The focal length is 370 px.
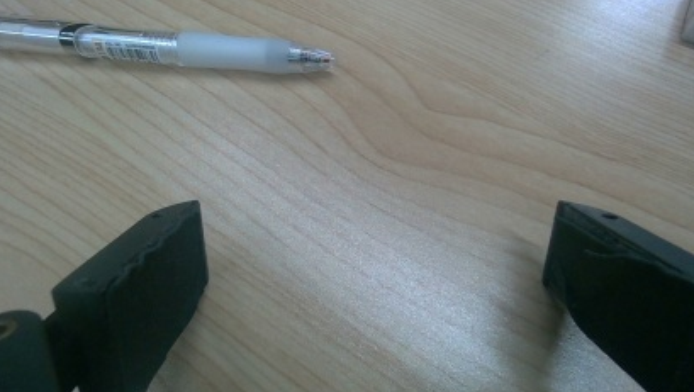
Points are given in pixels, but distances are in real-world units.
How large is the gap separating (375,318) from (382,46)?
9.7cm

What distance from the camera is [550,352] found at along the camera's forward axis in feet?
0.298

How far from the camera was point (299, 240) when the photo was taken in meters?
0.103

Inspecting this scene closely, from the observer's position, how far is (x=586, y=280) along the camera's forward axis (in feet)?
0.247

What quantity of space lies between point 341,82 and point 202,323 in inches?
3.47

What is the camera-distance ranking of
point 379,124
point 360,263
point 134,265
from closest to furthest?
point 134,265, point 360,263, point 379,124

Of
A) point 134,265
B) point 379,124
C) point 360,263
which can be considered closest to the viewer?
point 134,265

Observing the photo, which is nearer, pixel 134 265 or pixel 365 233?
pixel 134 265

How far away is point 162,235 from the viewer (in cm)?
7.0

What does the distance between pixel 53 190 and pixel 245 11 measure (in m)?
0.095

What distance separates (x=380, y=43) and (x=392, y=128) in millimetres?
40

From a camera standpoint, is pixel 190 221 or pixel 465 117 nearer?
pixel 190 221

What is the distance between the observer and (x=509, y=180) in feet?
0.367

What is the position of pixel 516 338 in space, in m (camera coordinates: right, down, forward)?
(0.042, 0.036, 0.092)

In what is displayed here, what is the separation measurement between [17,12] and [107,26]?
0.040 m

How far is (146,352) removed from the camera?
2.57 inches

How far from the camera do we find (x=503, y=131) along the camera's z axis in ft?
0.395

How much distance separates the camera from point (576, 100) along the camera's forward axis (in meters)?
0.127

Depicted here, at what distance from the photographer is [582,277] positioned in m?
0.076

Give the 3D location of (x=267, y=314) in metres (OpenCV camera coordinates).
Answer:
(-0.020, 0.030, 0.094)

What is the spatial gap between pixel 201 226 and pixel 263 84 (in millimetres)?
65

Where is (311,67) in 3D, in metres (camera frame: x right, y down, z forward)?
(-0.012, -0.044, 0.125)
